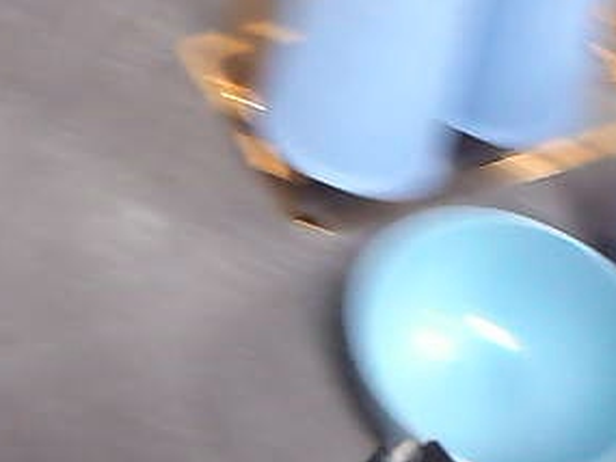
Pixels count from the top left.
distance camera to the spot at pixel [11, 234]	43.8 cm.
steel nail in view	No.
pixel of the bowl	[513, 348]
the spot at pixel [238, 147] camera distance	48.5 cm.
